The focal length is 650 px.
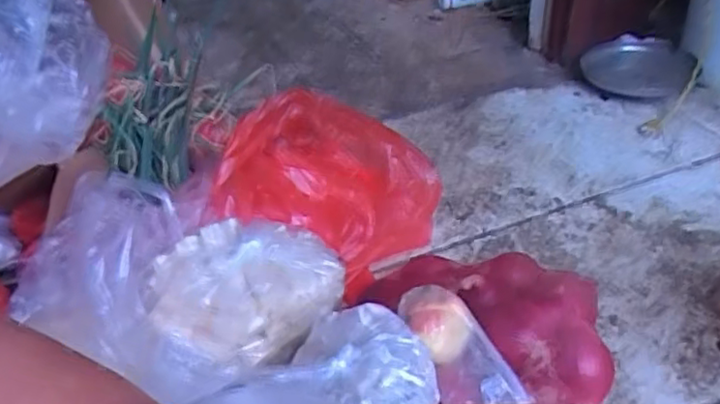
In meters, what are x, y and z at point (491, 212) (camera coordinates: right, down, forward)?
(0.217, 0.017, 1.076)

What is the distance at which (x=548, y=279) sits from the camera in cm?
82.2

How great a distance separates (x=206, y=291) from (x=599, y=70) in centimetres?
96.3

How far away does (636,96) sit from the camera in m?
1.277

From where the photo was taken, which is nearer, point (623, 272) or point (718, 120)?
point (623, 272)

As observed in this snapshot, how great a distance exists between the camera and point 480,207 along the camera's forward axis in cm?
108.2

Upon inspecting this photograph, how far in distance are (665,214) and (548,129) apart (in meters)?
0.275

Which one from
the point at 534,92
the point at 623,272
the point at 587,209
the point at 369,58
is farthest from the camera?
the point at 369,58

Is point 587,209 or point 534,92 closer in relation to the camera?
point 587,209

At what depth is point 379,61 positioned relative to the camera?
1.518 m

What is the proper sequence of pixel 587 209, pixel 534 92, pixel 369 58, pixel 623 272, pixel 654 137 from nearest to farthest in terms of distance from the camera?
pixel 623 272, pixel 587 209, pixel 654 137, pixel 534 92, pixel 369 58

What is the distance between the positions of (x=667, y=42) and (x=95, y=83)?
1112mm

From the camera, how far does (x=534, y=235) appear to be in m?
1.038

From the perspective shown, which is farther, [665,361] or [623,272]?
[623,272]

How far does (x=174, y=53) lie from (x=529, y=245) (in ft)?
1.963

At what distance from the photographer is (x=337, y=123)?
39.92 inches

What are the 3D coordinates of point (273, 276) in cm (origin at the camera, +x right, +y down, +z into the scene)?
(-10.7, 9.2, 80.1)

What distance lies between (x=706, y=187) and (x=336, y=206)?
0.617 meters

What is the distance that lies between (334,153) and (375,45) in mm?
568

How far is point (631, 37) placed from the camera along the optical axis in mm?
1369

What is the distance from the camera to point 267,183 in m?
1.010

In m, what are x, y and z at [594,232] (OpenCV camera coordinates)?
(0.369, 0.048, 1.022)

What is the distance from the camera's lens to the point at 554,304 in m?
0.782
